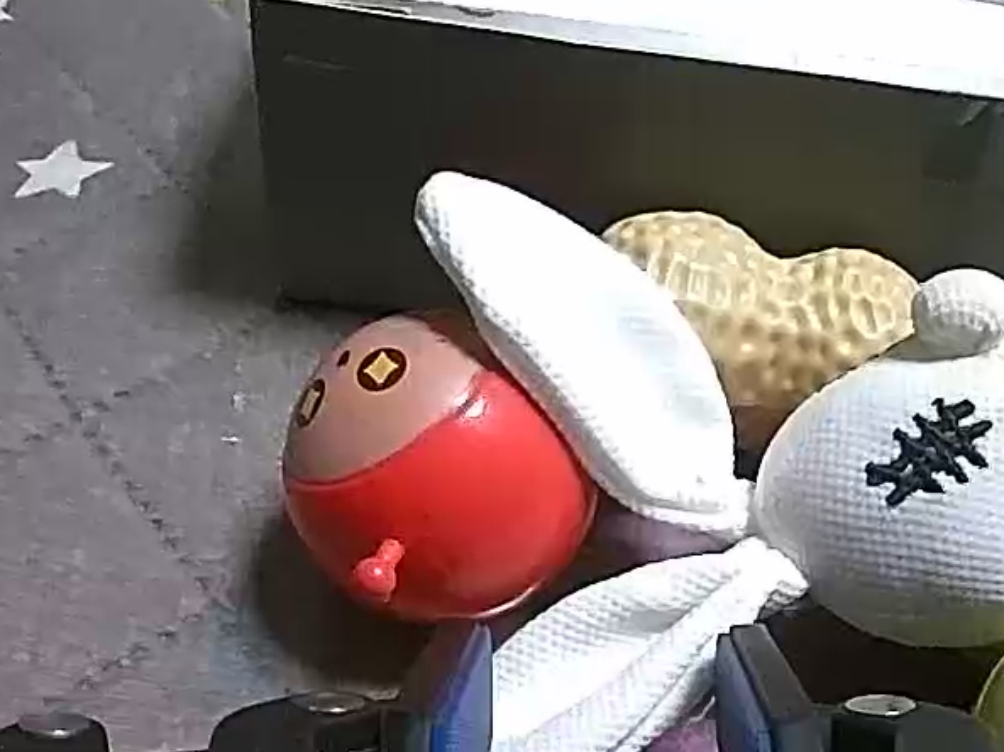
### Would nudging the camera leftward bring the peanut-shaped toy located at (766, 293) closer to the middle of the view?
no

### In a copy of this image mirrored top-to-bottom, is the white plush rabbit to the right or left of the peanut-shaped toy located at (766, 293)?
right

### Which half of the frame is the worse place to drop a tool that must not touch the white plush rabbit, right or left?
right

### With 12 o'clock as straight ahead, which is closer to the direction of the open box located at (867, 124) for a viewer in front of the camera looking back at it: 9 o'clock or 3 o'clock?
9 o'clock

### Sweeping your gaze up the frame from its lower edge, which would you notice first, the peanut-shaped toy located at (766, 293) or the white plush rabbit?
the white plush rabbit

